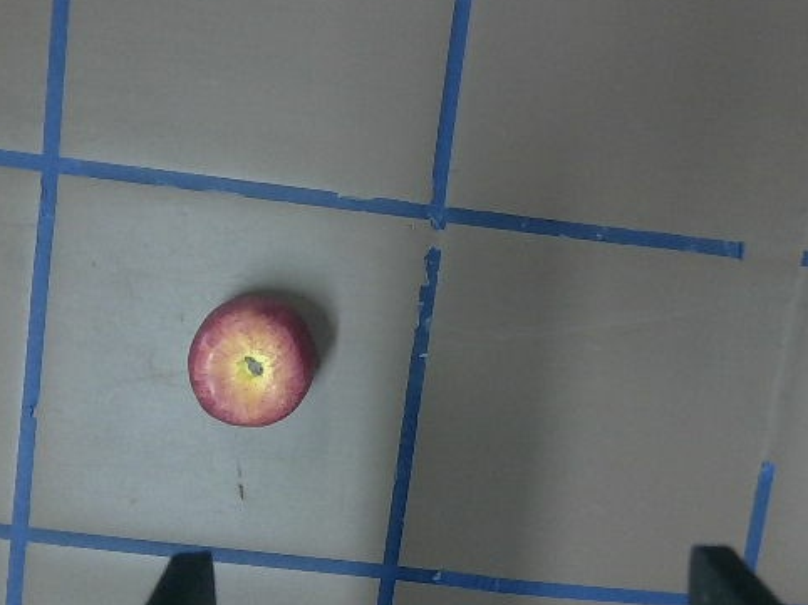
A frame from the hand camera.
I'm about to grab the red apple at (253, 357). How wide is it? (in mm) 71
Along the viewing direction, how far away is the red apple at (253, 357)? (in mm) 430
